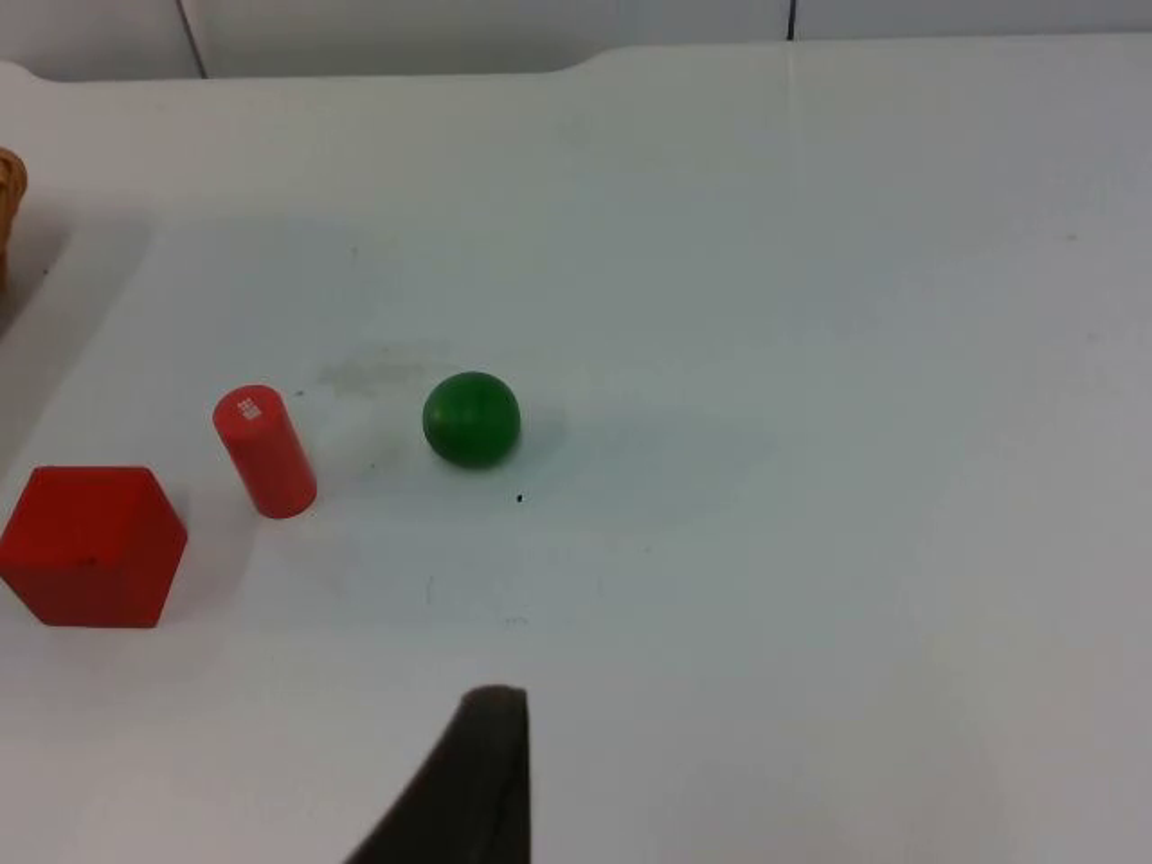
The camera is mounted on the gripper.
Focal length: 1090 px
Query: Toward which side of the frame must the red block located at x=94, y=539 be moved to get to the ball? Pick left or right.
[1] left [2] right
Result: 2
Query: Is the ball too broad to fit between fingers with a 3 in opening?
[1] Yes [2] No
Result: 2
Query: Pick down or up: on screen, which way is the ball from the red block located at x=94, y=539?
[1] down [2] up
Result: 2
